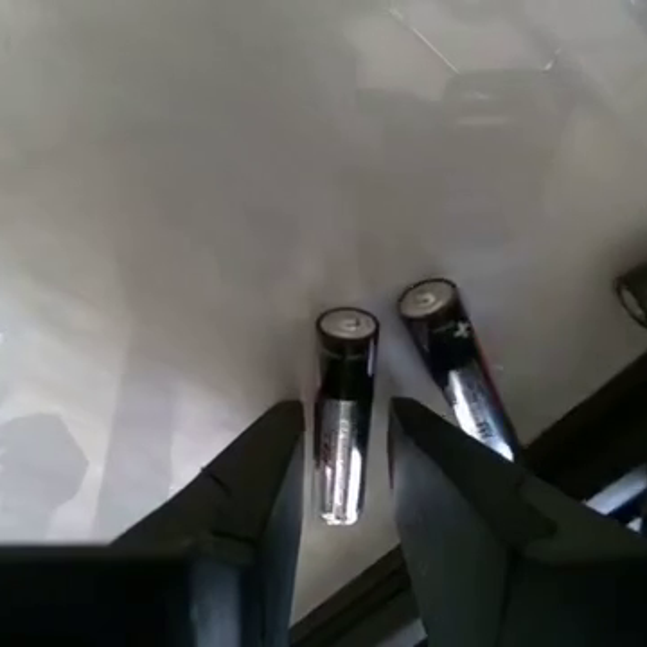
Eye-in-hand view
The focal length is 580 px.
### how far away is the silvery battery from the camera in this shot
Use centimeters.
10.9 centimetres

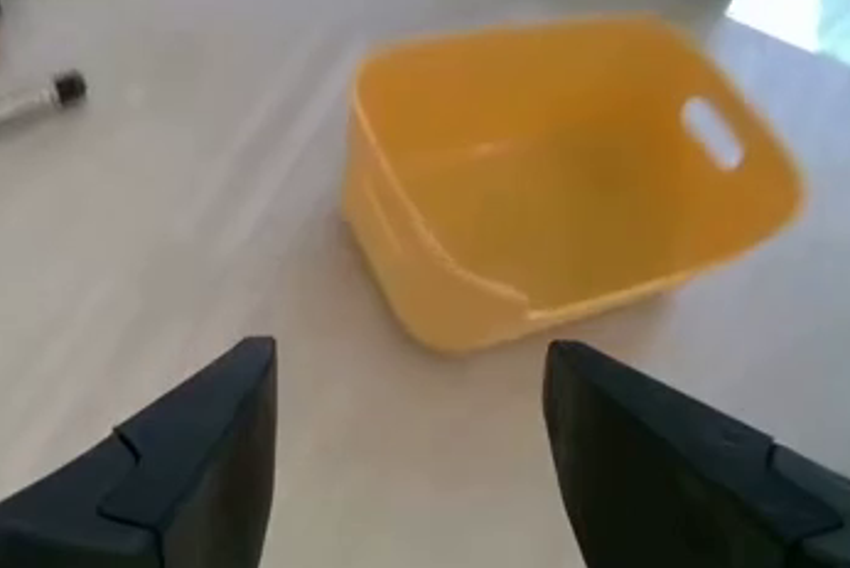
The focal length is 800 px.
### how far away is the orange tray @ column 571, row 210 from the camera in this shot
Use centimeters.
31.6 centimetres

